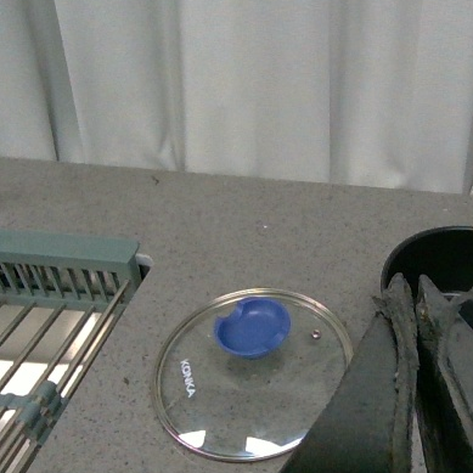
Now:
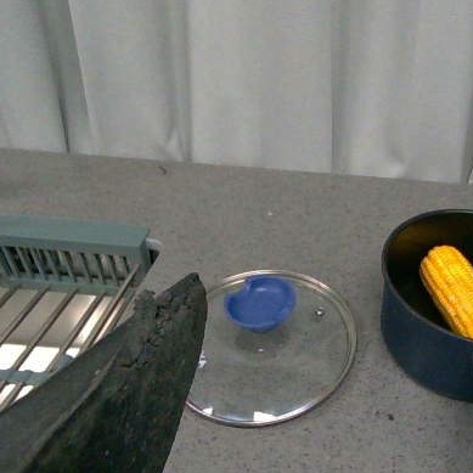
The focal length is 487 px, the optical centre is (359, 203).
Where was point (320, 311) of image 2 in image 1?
[316, 334]
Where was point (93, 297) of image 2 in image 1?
[81, 312]
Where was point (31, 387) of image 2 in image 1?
[12, 412]
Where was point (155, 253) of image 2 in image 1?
[145, 268]
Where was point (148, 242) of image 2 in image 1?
[138, 257]
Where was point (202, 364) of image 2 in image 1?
[191, 392]
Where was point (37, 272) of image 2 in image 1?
[22, 288]
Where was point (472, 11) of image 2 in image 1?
out of view
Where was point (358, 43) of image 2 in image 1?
[357, 49]
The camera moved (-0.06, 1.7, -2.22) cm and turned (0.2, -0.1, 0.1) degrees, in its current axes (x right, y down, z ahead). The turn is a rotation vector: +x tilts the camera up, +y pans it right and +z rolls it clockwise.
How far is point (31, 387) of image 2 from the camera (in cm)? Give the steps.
Same point in image 1: (12, 412)
Lens distortion: too large to triangulate
Estimated depth ~ 44.6 cm
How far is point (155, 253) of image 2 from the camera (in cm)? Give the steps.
Same point in image 1: (145, 268)
Lens distortion: small
Corrected for the turn = (145, 268) rotated by (-0.2, 0.1, -0.1) degrees = (146, 270)
Shift in y = 270 - 253 = 17 px
Pixels from centre = 270 - 203 = 67 px
Depth = (focal length * move down - pixels from centre * move ahead) / shift = (487 * 1.7 - 67 * (-2.22)) / 17 = (827.9 - (-148.74)) / 17 = 976.64 / 17 = 57.4 cm
